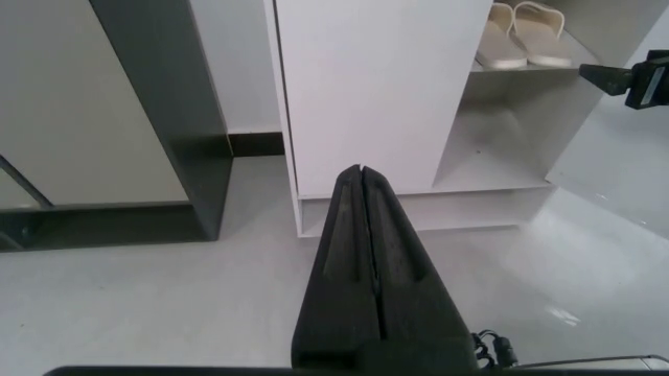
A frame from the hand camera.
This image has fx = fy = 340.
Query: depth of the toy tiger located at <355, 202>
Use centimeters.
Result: This image doesn't seem to have a toy tiger in it.
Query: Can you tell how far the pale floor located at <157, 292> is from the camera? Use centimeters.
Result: About 65.0 centimetres.
